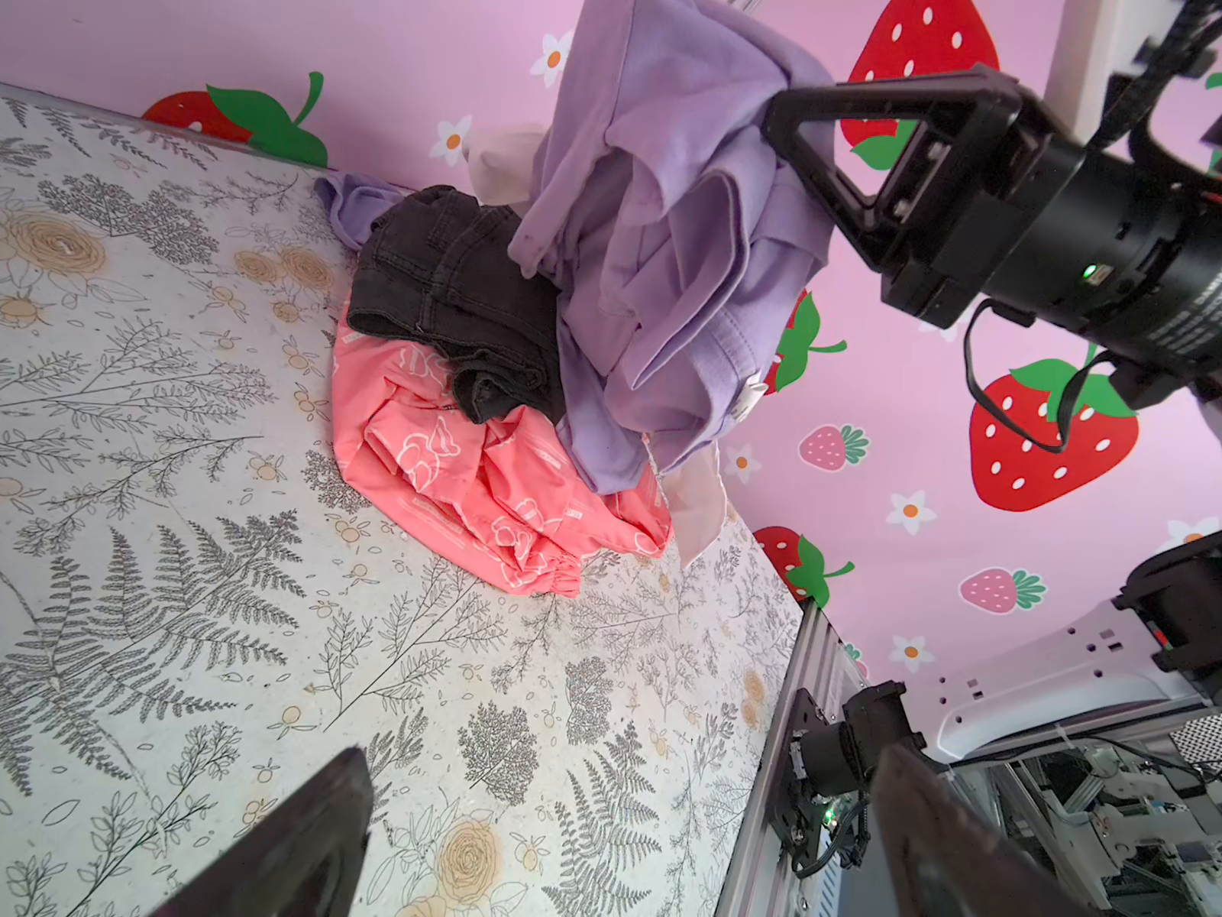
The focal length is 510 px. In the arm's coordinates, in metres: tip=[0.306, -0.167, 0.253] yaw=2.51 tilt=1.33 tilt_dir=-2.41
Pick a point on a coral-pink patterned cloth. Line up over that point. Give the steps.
Coral-pink patterned cloth: at (482, 488)
Where the gripper would land: below the picture
Offset right in the picture ≈ 0.035 m
Offset up in the picture ≈ 0.244 m
Picture right, in the arm's axes = (cos(yaw), sin(yaw)) = (cos(2.51), sin(2.51)) = (-0.807, 0.590)
Picture up, in the arm's axes = (-sin(yaw), cos(yaw)) = (-0.590, -0.807)
Move = offset right × picture right + offset up × picture up = 0.035 × (-0.807, 0.590) + 0.244 × (-0.590, -0.807) = (-0.172, -0.176) m
New position = tip + move = (0.306, -0.167) + (-0.172, -0.176) = (0.134, -0.343) m
Distance to move = √((-0.172)² + (-0.176)²) = 0.246 m
Lined up before moving (within 0.02 m)? 0.246 ≥ 0.02, so no
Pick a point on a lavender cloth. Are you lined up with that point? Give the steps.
Lavender cloth: at (675, 231)
Where the gripper would land: below the picture
Offset right in the picture ≈ 0.013 m
Offset up in the picture ≈ 0.219 m
Picture right, in the arm's axes = (cos(yaw), sin(yaw)) = (cos(2.51), sin(2.51)) = (-0.807, 0.590)
Picture up, in the arm's axes = (-sin(yaw), cos(yaw)) = (-0.590, -0.807)
Move = offset right × picture right + offset up × picture up = 0.013 × (-0.807, 0.590) + 0.219 × (-0.590, -0.807) = (-0.140, -0.169) m
New position = tip + move = (0.306, -0.167) + (-0.140, -0.169) = (0.166, -0.336) m
Distance to move = √((-0.140)² + (-0.169)²) = 0.219 m
Lined up (within 0.02 m)? 0.219 ≥ 0.02, so no
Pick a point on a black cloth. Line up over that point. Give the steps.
Black cloth: at (441, 291)
Where the gripper would land: below the picture
Offset right in the picture ≈ -0.054 m
Offset up in the picture ≈ 0.336 m
Picture right, in the arm's axes = (cos(yaw), sin(yaw)) = (cos(2.51), sin(2.51)) = (-0.807, 0.590)
Picture up, in the arm's axes = (-sin(yaw), cos(yaw)) = (-0.590, -0.807)
Move = offset right × picture right + offset up × picture up = -0.054 × (-0.807, 0.590) + 0.336 × (-0.590, -0.807) = (-0.155, -0.303) m
New position = tip + move = (0.306, -0.167) + (-0.155, -0.303) = (0.151, -0.470) m
Distance to move = √((-0.155)² + (-0.303)²) = 0.340 m
Lined up before moving (within 0.02 m)? 0.340 ≥ 0.02, so no
